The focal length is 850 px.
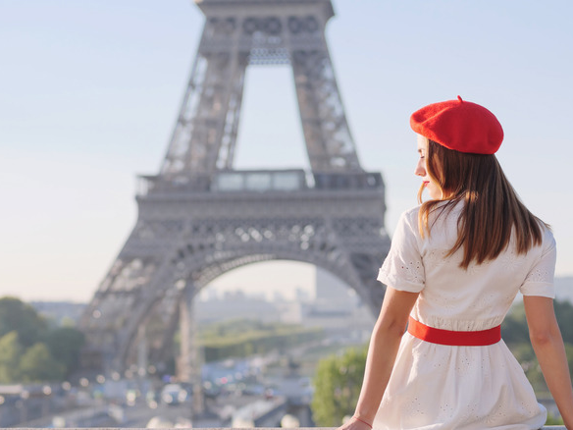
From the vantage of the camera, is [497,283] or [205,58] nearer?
[497,283]

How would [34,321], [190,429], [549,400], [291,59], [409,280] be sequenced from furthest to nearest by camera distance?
[34,321], [549,400], [291,59], [190,429], [409,280]

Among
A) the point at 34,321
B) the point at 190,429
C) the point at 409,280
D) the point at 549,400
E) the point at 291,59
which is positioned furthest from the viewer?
the point at 34,321

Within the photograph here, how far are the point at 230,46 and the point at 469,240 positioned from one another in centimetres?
2794

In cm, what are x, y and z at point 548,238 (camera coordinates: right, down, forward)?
(96, 8, 311)

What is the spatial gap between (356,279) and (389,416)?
943 inches

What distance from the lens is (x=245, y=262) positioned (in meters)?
31.7

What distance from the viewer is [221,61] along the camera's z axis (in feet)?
100

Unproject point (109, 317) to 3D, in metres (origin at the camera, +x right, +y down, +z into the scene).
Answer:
(-6.00, 3.48, 29.19)

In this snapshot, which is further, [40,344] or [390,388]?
[40,344]

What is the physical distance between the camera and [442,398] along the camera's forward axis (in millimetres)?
3045

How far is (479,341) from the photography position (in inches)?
122

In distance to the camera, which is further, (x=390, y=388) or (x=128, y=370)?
(x=128, y=370)

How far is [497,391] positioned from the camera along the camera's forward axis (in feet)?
10.0

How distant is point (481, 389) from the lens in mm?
3034

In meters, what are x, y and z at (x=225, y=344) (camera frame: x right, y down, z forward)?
(-5.56, 11.72, 77.86)

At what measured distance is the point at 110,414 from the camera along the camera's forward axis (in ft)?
104

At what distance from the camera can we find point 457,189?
10.1 feet

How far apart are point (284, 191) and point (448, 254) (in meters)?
25.4

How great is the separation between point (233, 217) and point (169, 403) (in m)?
11.1

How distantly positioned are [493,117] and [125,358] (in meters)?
27.5

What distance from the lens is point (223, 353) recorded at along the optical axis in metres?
73.4

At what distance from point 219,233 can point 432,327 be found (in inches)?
1010
